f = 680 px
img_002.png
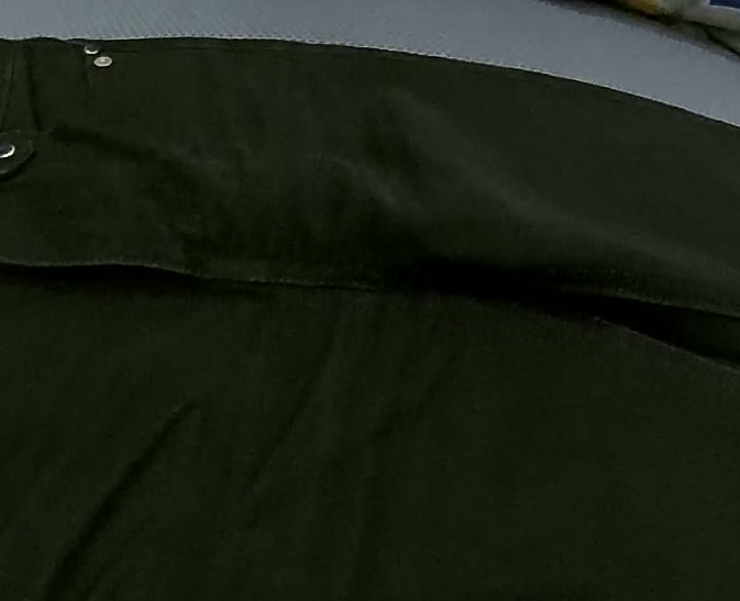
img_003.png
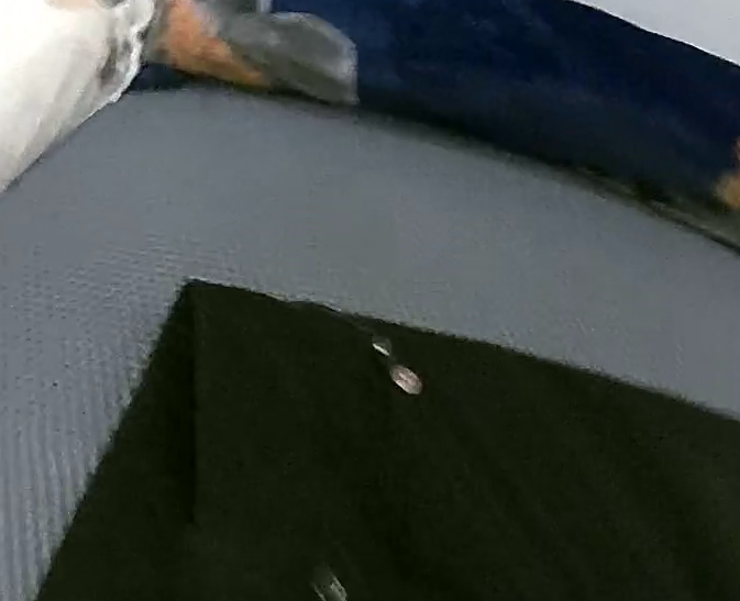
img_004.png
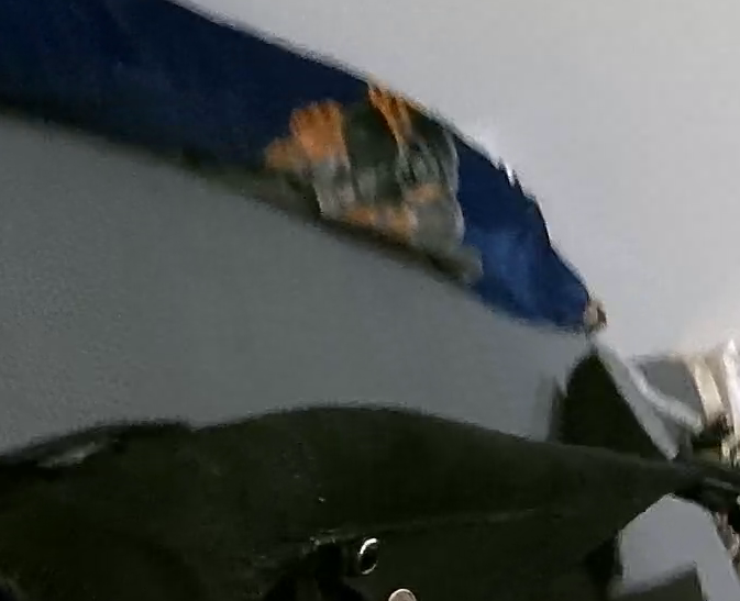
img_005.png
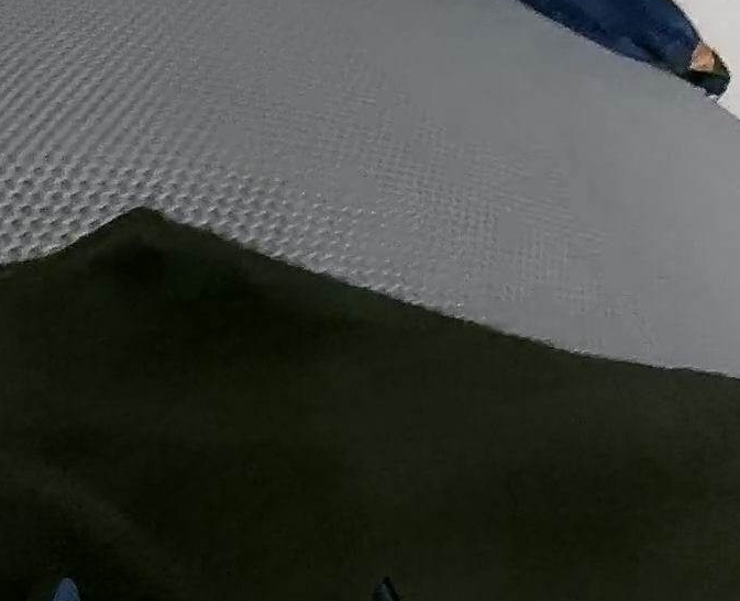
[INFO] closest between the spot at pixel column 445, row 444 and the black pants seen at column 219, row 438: The black pants seen at column 219, row 438
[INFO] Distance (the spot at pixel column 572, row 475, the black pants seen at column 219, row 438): 113 mm
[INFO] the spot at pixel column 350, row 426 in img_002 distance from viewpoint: 186 mm
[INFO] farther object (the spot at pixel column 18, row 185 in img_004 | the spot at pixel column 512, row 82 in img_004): The spot at pixel column 512, row 82 in img_004
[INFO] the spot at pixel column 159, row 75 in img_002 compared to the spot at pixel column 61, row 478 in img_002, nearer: The spot at pixel column 61, row 478 in img_002
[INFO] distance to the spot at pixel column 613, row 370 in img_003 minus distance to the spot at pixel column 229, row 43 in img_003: -130 mm
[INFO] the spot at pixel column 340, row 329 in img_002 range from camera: 210 mm
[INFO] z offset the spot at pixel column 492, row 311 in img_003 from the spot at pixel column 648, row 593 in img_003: 106 mm
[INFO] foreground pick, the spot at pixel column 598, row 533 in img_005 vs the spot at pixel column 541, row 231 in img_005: The spot at pixel column 598, row 533 in img_005
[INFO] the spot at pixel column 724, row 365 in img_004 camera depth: 1357 mm
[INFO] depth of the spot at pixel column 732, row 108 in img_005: 806 mm
